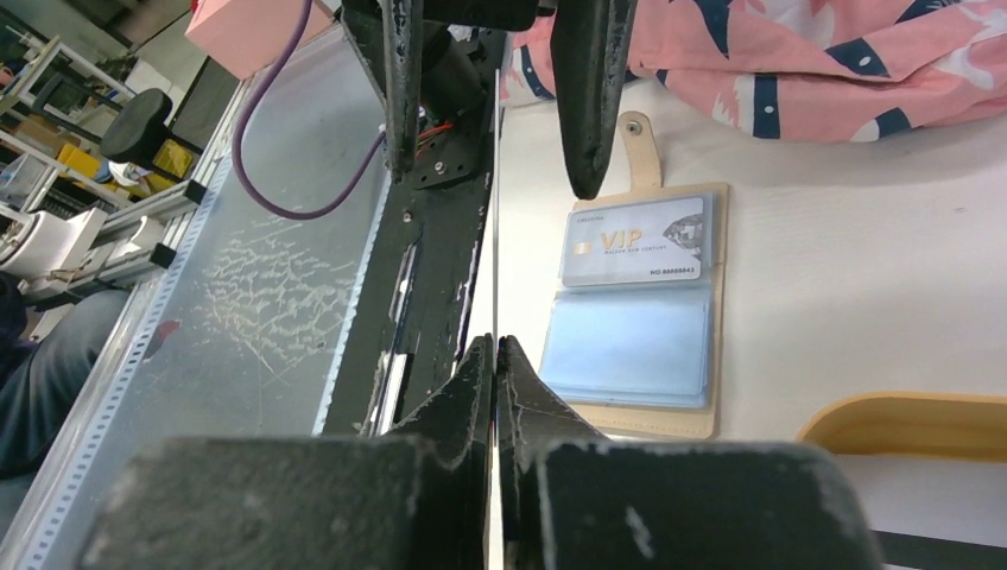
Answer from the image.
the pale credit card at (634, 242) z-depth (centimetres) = 31.9
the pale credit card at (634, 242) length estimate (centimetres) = 8.8
